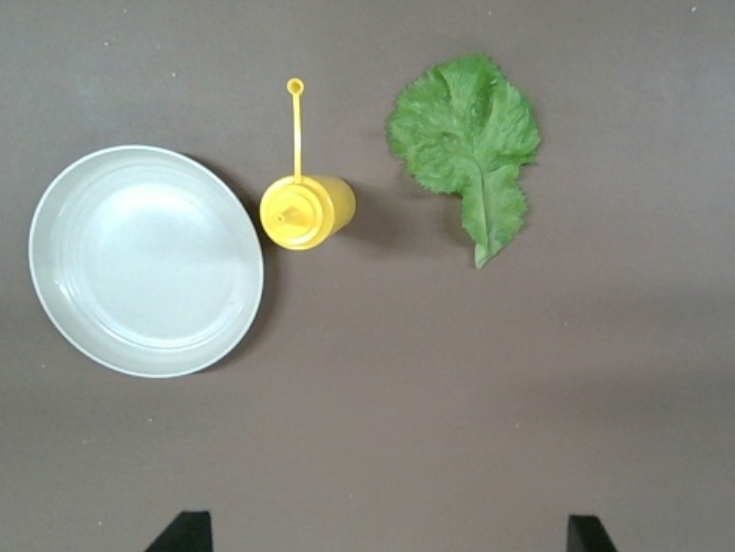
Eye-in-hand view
Horizontally in the photo, is the path from the plate near <146, 259> to the leaf near <464, 132> to the right or to the left?
Answer: Right
For grasp planning: is the width of the plate near <146, 259> more than 10 inches? Answer yes or no.
Answer: No
Assuming the leaf near <464, 132> stays put, should the plate near <146, 259> be carried down or up in the picture to reach it?
Answer: Up
